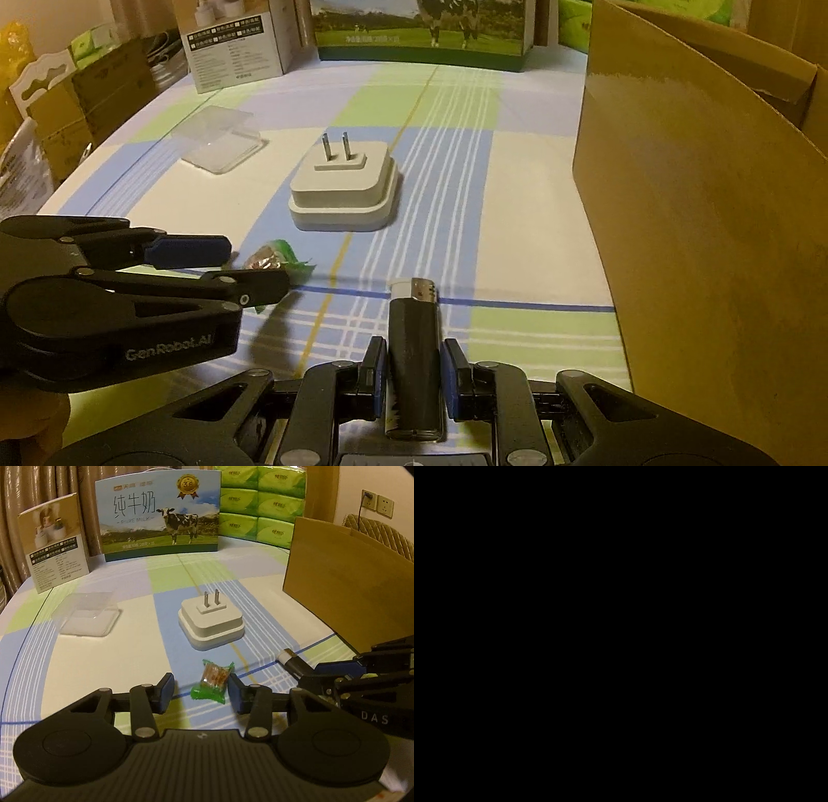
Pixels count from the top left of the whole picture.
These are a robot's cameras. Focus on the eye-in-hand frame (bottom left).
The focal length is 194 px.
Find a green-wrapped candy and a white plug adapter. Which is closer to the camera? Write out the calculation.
Green-wrapped candy: pixel (213, 681), depth: about 15.5 cm
White plug adapter: pixel (210, 621), depth: about 18.9 cm
Compare the depths: 15.5 < 18.9
Closer to the camera: green-wrapped candy
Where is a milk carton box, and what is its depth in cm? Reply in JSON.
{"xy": [159, 515], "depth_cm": 34.5}
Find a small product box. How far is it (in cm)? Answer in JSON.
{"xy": [56, 546], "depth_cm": 26.5}
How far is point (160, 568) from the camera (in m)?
0.35
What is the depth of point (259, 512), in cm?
44.8
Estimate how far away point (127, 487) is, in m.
0.29
